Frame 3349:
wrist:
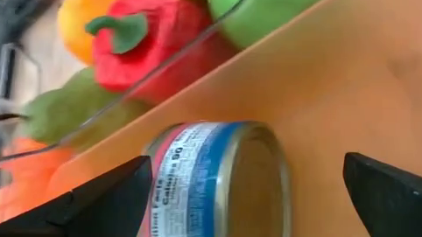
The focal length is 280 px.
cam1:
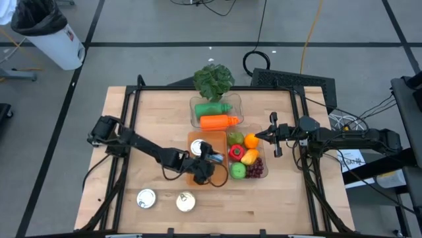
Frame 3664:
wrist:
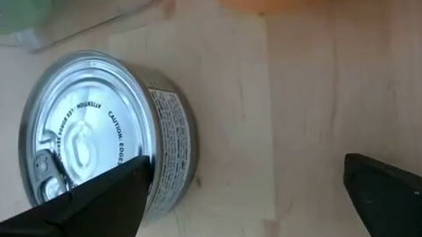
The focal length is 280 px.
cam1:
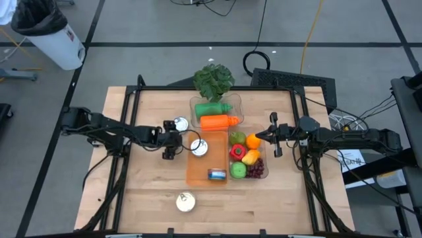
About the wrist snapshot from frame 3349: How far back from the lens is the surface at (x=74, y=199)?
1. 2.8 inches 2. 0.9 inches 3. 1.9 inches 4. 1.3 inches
1
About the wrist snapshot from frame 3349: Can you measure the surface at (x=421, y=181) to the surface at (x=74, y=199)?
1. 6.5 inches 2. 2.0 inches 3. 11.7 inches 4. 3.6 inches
4
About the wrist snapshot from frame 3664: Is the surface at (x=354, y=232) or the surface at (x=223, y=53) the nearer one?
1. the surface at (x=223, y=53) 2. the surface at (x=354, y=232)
2
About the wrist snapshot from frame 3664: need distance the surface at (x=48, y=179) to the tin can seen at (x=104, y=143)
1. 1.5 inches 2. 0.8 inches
1
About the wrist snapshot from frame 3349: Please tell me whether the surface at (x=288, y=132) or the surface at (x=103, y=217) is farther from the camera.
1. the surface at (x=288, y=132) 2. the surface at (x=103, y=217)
1
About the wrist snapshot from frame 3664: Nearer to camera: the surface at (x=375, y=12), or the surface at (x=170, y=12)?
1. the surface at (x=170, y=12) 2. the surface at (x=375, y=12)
2
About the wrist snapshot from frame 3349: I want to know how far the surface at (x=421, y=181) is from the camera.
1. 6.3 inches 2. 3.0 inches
2
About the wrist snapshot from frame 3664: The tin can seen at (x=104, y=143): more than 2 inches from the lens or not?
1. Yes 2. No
1
